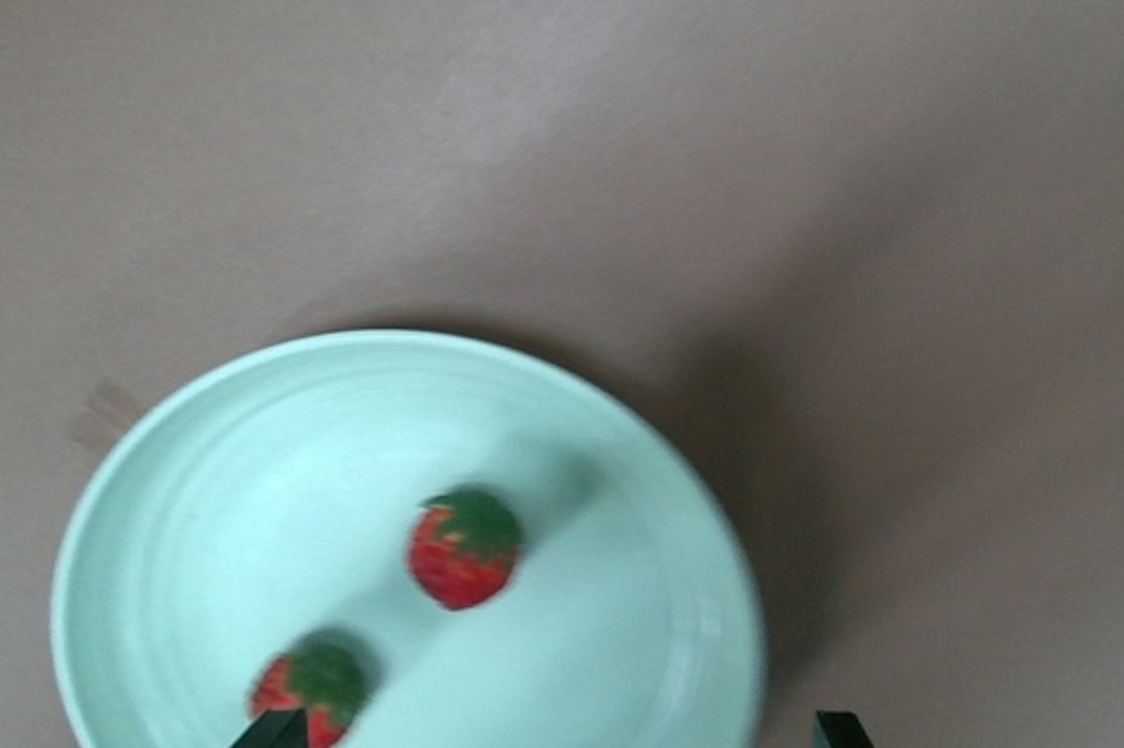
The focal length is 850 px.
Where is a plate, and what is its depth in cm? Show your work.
Location: (633, 490)
Edges: (51, 627), (760, 627)
Size in pixels = 760 - 51 = 709 px
True size ≈ 19.7 cm
Depth = focal length × true size / size in pixels = 850 × 19.7 / 709 = 23.6 cm
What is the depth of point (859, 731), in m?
0.140
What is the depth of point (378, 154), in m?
0.226
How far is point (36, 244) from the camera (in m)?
0.231
